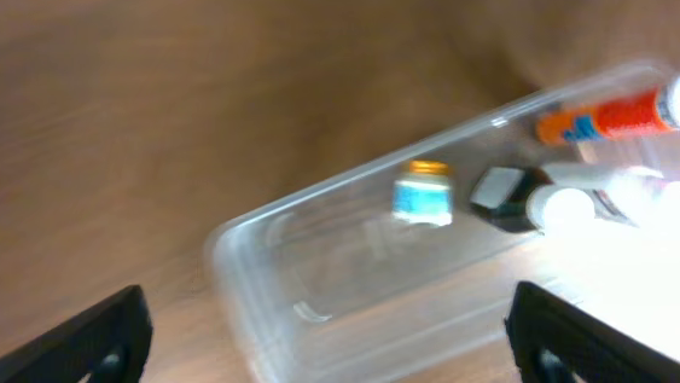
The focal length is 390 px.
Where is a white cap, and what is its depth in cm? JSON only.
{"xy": [558, 205], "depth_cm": 22.5}
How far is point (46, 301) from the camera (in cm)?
33.7
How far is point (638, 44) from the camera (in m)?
0.342
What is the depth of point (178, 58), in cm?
33.7
